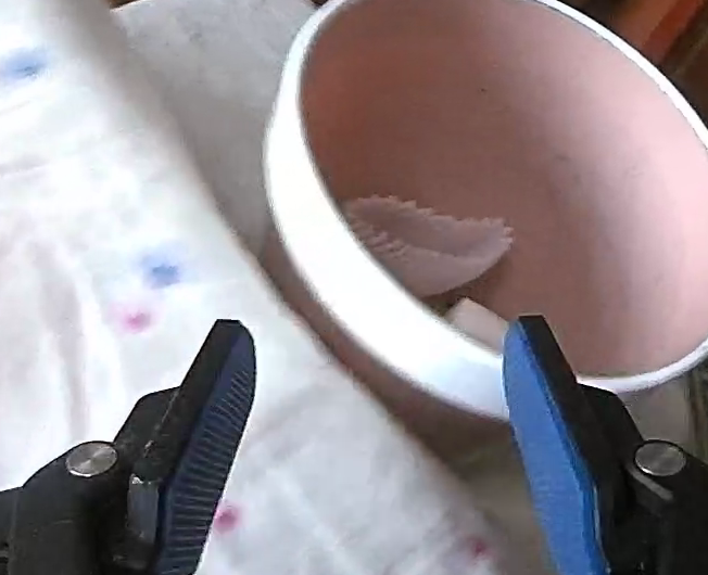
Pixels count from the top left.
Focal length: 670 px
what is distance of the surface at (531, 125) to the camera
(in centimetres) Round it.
about 35 centimetres
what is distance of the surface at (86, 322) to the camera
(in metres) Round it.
about 0.18 metres
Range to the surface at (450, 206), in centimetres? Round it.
about 39 centimetres
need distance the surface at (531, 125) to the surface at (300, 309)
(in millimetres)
about 189 millimetres
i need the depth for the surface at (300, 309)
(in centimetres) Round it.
about 23 centimetres
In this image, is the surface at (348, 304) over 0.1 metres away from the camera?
yes
